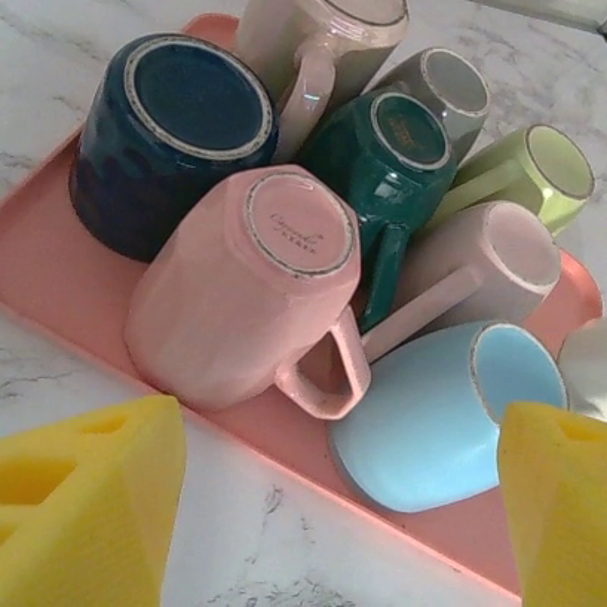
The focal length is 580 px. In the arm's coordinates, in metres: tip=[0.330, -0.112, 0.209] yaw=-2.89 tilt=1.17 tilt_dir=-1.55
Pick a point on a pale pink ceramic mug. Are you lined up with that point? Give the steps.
Pale pink ceramic mug: pixel (253, 279)
Going straight down, the gripper lands at: (116, 551)
Error right in the image ~ 0.011 m
Error up in the image ~ 0.078 m
Image right, in the arm's axes = (cos(yaw), sin(yaw)) = (cos(-2.89), sin(-2.89)) = (-0.969, -0.249)
Image up, in the arm's axes = (-sin(yaw), cos(yaw)) = (0.249, -0.969)
Move = error right * image right + error up * image up = 0.011 * (-0.969, -0.249) + 0.078 * (0.249, -0.969) = (0.009, -0.078) m
Target = tip + move = (0.330, -0.112) + (0.009, -0.078) = (0.339, -0.190) m
Length of the move = sqrt(0.009**2 + (-0.078)**2) = 0.079 m
Lined up (within 0.02 m)? 0.079 >= 0.02, so no
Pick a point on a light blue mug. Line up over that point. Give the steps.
Light blue mug: pixel (417, 444)
Going straight down, the gripper lands at: (116, 551)
Error right in the image ~ 0.108 m
Error up in the image ~ 0.043 m
Image right, in the arm's axes = (cos(yaw), sin(yaw)) = (cos(-2.89), sin(-2.89)) = (-0.969, -0.249)
Image up, in the arm's axes = (-sin(yaw), cos(yaw)) = (0.249, -0.969)
Move = error right * image right + error up * image up = 0.108 * (-0.969, -0.249) + 0.043 * (0.249, -0.969) = (-0.094, -0.069) m
Target = tip + move = (0.330, -0.112) + (-0.094, -0.069) = (0.236, -0.181) m
Length of the move = sqrt((-0.094)**2 + (-0.069)**2) = 0.117 m
Lined up to begin with (within 0.02 m)? 0.117 >= 0.02, so no
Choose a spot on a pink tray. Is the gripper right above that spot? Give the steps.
Pink tray: pixel (45, 272)
Going straight down, the gripper lands at: (116, 551)
Error right in the image ~ -0.059 m
Error up in the image ~ 0.115 m
Image right, in the arm's axes = (cos(yaw), sin(yaw)) = (cos(-2.89), sin(-2.89)) = (-0.969, -0.249)
Image up, in the arm's axes = (-sin(yaw), cos(yaw)) = (0.249, -0.969)
Move = error right * image right + error up * image up = -0.059 * (-0.969, -0.249) + 0.115 * (0.249, -0.969) = (0.086, -0.097) m
Target = tip + move = (0.330, -0.112) + (0.086, -0.097) = (0.416, -0.209) m
Length of the move = sqrt(0.086**2 + (-0.097)**2) = 0.130 m
Lined up (within 0.02 m)? 0.130 >= 0.02, so no
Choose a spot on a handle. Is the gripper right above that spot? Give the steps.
Handle: pixel (325, 405)
Going straight down, the gripper lands at: (116, 551)
Error right in the image ~ 0.083 m
Error up in the image ~ 0.069 m
Image right, in the arm's axes = (cos(yaw), sin(yaw)) = (cos(-2.89), sin(-2.89)) = (-0.969, -0.249)
Image up, in the arm's axes = (-sin(yaw), cos(yaw)) = (0.249, -0.969)
Move = error right * image right + error up * image up = 0.083 * (-0.969, -0.249) + 0.069 * (0.249, -0.969) = (-0.063, -0.088) m
Target = tip + move = (0.330, -0.112) + (-0.063, -0.088) = (0.267, -0.200) m
Length of the move = sqrt((-0.063)**2 + (-0.088)**2) = 0.108 m
Lined up (within 0.02 m)? 0.108 >= 0.02, so no
